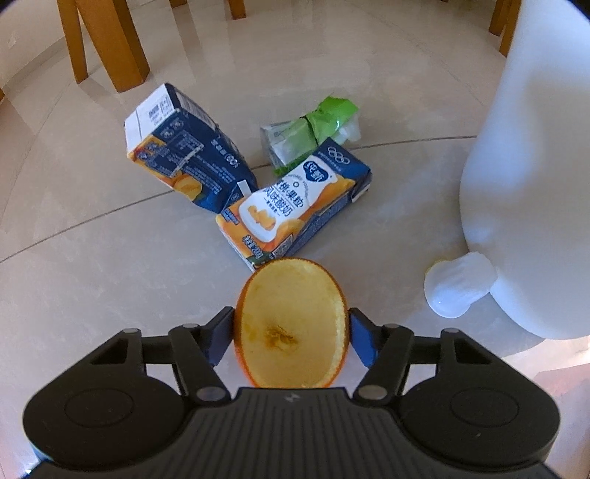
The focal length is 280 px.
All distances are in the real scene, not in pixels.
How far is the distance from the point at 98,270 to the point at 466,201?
0.328 metres

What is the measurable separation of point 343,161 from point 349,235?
5.8 cm

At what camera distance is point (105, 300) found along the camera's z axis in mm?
195

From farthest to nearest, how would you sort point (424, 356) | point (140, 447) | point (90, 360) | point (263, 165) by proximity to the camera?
point (263, 165)
point (424, 356)
point (90, 360)
point (140, 447)

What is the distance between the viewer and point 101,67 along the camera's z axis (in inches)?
17.25

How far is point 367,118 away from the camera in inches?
10.29

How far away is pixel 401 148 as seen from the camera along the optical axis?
0.241 metres

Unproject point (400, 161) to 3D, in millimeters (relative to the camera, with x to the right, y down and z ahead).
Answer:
(103, -79, 235)

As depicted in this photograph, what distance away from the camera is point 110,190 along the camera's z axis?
0.246 metres

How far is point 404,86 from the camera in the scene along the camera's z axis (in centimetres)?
29.0

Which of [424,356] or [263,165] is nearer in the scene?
[424,356]

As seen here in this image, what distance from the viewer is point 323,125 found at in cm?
21.6

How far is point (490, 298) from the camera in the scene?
0.574ft

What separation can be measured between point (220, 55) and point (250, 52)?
0.053 meters

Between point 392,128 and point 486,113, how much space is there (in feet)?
0.566

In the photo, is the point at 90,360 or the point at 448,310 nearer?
the point at 90,360

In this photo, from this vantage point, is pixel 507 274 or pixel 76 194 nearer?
pixel 507 274

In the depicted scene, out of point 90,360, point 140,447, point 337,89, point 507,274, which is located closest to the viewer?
point 140,447

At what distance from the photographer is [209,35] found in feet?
1.340

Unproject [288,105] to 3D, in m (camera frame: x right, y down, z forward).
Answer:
(-0.004, -0.156, 0.276)

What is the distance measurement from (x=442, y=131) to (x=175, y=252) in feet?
0.980

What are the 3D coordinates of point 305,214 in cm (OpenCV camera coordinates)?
(0.9, -1.9, 17.0)

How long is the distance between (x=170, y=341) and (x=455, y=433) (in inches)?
3.55
